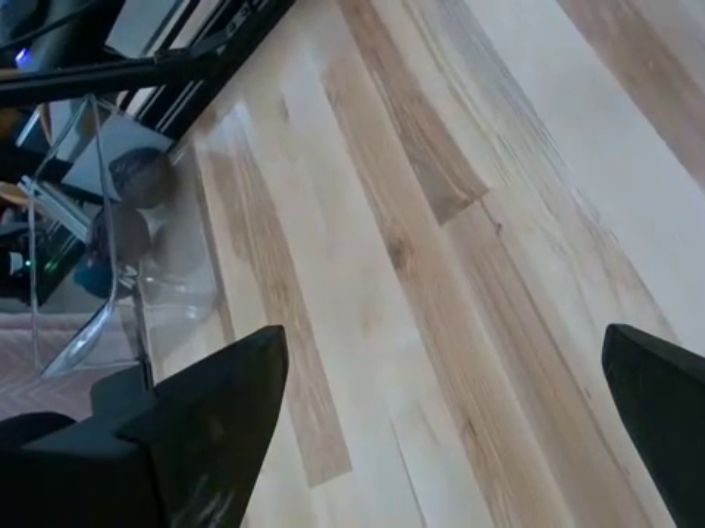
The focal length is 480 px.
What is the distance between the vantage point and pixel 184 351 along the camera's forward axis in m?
0.48

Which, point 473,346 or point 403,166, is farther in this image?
point 403,166

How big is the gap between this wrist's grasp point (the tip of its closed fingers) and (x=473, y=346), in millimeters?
180

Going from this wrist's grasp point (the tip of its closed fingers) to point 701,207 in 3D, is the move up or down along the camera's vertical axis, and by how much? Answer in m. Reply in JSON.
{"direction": "up", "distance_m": 0.046}

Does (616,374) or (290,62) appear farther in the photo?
(290,62)

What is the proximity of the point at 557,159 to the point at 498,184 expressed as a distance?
0.122ft

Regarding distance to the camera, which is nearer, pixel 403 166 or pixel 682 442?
pixel 682 442

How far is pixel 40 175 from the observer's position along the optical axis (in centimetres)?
54.5

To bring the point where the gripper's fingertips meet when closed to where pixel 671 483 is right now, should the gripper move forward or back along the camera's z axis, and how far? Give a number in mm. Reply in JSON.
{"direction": "back", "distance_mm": 29}

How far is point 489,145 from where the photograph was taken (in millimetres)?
292

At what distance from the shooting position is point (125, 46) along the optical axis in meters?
0.58

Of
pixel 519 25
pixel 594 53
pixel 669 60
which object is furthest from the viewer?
pixel 519 25

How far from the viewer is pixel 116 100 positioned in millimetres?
565

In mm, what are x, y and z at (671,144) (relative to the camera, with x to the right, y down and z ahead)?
(158, -60, 221)

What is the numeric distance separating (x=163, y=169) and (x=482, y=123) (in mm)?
401

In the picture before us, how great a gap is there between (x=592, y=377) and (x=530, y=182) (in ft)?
0.37

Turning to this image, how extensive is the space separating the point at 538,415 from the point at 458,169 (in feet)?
0.52

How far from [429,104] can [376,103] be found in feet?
0.17

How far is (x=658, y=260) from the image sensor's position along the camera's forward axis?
21.7 centimetres

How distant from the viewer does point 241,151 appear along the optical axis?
477 millimetres

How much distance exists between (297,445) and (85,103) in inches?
16.75

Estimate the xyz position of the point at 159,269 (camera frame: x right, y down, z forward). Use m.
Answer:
(-0.208, 0.006, 0.545)

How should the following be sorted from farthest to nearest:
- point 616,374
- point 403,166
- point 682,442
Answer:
point 403,166 > point 616,374 > point 682,442

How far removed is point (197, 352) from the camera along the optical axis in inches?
18.50

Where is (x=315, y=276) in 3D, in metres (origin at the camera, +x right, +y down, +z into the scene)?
(-0.028, 0.010, 0.380)

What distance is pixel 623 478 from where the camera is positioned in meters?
0.21

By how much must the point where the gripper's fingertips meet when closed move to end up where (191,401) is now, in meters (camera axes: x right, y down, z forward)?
(-0.045, 0.001, -0.035)
